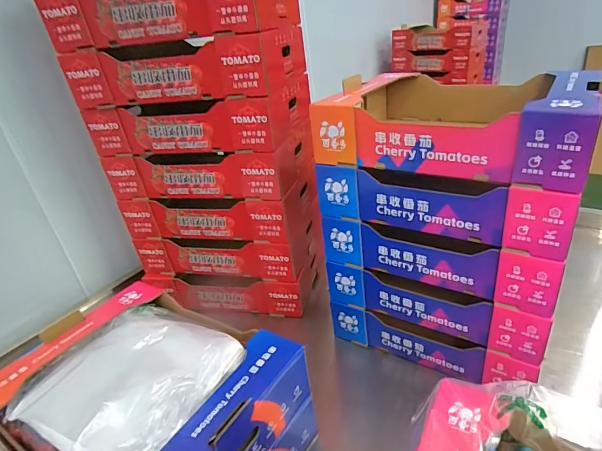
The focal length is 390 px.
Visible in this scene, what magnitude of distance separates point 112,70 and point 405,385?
2.745 ft

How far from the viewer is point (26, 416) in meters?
0.55

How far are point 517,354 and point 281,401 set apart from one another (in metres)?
0.39

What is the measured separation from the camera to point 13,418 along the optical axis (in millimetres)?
554

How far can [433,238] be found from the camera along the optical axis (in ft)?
2.02

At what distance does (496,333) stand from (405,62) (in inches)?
69.65

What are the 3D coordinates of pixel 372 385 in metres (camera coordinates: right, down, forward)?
(0.156, 0.345, 0.834)

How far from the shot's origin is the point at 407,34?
1988 millimetres

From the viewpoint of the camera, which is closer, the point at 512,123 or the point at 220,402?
the point at 512,123

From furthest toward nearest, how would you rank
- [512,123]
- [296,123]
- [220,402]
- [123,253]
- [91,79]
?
[123,253], [296,123], [91,79], [220,402], [512,123]

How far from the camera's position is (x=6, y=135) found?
86.9 cm

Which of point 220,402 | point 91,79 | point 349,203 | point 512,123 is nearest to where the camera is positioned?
point 512,123

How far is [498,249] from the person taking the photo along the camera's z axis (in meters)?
0.56

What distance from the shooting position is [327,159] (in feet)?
2.15

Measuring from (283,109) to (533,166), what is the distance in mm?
484

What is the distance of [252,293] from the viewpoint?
3.080ft

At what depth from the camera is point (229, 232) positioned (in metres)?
0.89

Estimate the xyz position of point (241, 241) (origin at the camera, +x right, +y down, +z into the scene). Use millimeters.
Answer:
(-130, 36, 888)

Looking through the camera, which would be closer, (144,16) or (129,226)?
(144,16)

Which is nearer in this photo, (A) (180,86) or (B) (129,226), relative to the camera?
(A) (180,86)

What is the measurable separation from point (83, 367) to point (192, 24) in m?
0.57

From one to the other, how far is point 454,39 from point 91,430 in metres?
2.00

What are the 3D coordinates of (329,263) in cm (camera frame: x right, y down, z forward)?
(5.8, 7.5, 77.2)
